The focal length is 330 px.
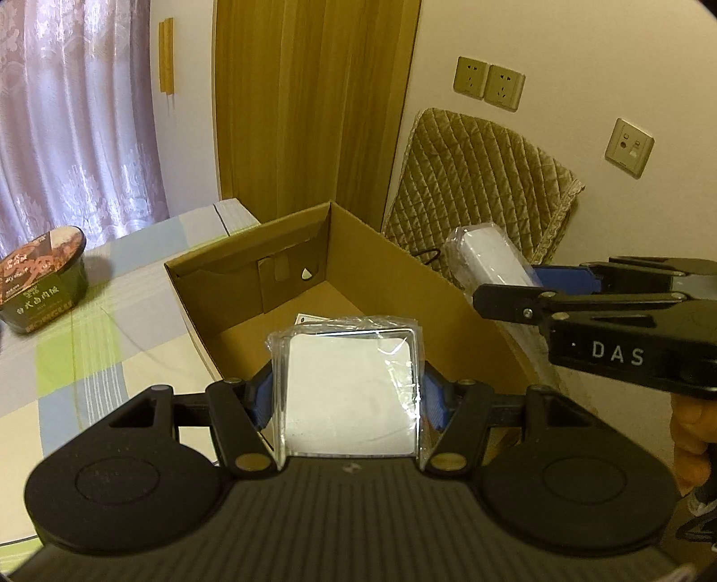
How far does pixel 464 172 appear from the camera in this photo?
0.64m

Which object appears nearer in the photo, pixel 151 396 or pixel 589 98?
pixel 151 396

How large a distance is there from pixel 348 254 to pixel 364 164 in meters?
0.39

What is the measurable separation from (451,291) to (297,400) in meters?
0.23

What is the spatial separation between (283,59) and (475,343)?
1.591 feet

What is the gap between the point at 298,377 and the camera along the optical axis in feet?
0.40

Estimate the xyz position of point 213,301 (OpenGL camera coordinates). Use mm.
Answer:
(-157, -16, -351)

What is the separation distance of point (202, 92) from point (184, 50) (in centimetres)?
16.7

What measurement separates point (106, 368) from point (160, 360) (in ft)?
0.26

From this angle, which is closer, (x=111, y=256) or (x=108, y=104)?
(x=111, y=256)

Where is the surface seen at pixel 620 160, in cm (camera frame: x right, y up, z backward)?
(49.0, 23.2, -43.3)

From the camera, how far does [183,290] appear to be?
1.030 feet

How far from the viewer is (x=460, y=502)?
0.160 feet

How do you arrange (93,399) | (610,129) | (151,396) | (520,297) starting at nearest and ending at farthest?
(151,396) < (520,297) < (93,399) < (610,129)

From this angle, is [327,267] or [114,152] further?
[114,152]

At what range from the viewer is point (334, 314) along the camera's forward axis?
1.412ft

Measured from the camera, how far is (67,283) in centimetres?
34.2

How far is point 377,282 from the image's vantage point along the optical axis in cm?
38.3

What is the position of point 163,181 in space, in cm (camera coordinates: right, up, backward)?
(-75.9, 42.0, -113.5)

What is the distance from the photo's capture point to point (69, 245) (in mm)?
346

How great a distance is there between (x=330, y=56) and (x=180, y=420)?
1.948ft

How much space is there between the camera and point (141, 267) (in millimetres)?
457

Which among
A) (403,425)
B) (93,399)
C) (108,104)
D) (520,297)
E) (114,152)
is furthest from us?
(114,152)
